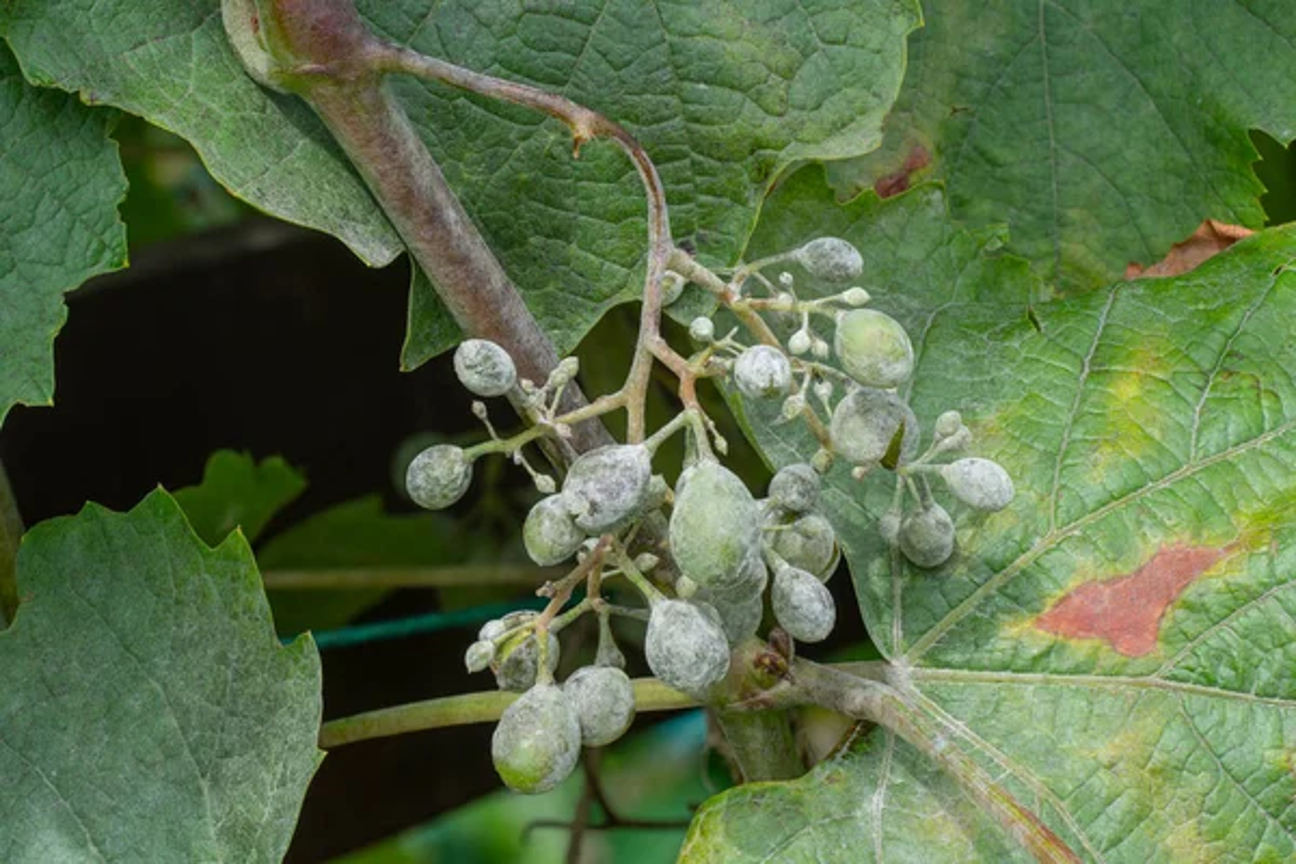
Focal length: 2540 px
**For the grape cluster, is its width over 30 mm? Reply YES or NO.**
YES.

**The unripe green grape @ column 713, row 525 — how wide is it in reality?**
9 mm.

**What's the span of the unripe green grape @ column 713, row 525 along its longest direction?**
13 mm.

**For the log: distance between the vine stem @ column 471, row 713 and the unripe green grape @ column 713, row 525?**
68 mm.

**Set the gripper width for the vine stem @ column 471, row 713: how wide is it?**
3 mm.

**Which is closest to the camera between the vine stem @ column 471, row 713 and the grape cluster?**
The grape cluster.

